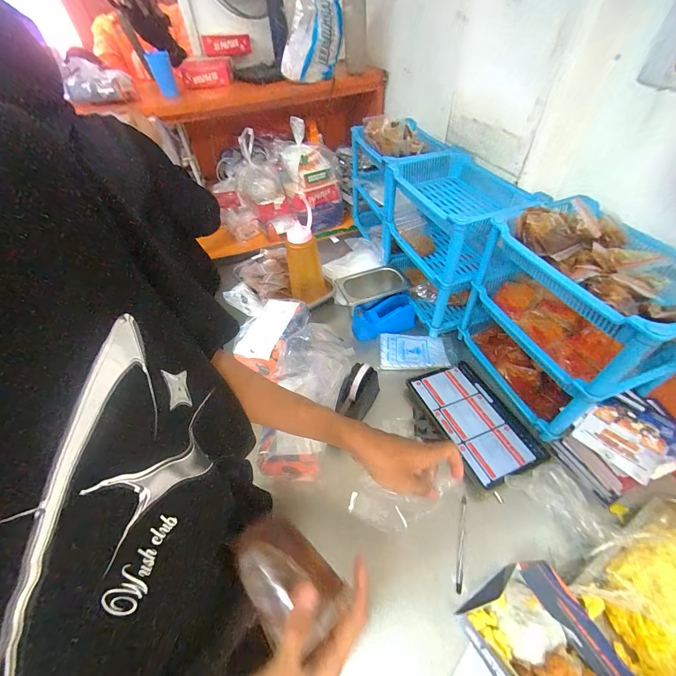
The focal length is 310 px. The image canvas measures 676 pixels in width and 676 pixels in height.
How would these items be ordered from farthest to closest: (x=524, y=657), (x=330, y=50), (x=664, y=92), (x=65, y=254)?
1. (x=330, y=50)
2. (x=65, y=254)
3. (x=664, y=92)
4. (x=524, y=657)

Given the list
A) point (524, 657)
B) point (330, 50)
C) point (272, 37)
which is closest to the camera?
point (524, 657)

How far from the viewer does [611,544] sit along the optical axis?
17.13 inches

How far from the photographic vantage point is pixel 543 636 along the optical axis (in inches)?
14.90

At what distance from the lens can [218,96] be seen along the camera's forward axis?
1.09m

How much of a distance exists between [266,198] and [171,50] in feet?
2.19

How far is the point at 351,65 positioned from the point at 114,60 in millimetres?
1045

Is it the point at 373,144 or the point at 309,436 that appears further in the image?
the point at 373,144

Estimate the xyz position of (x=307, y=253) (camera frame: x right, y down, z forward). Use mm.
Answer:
(-71, -200, 727)

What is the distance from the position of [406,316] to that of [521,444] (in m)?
0.35

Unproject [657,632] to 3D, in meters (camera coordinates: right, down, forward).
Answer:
(0.397, 0.365, 0.382)

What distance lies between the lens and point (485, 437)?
57.6 centimetres

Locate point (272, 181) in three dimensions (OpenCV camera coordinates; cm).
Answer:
(-21.4, -51.3, 100.4)

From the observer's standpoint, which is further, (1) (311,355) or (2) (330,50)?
(2) (330,50)

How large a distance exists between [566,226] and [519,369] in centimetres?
29.2

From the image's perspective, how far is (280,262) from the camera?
92.9cm

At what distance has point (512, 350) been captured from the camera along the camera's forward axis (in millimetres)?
663

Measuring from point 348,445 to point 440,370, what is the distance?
0.39 meters

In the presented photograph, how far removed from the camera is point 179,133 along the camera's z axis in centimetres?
119.5

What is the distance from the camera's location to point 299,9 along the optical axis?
0.93 meters

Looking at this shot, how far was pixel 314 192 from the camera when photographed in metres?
1.00

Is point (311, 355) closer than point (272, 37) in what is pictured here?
Yes

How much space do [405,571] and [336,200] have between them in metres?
1.02
